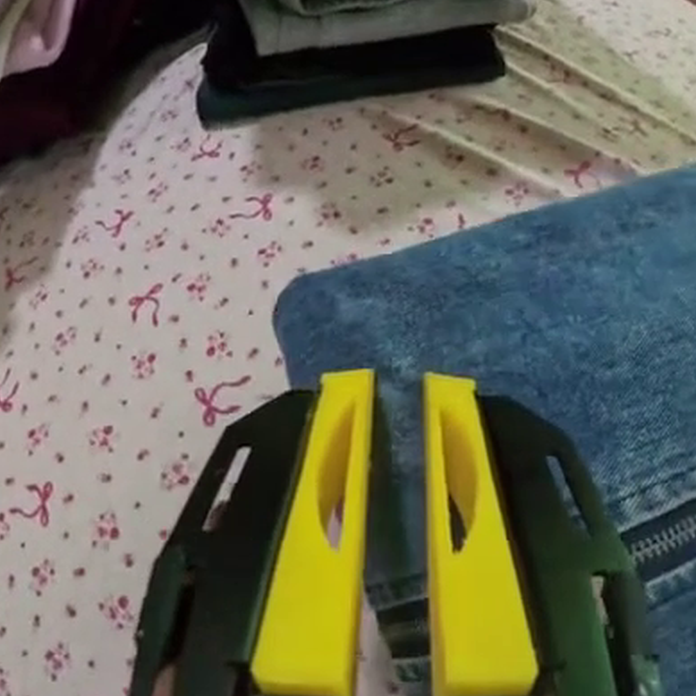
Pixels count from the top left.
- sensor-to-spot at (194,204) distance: 36.7 cm
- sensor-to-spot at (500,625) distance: 6.3 cm
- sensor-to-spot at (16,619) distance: 23.0 cm
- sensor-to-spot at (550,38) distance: 44.4 cm
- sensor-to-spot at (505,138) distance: 36.8 cm
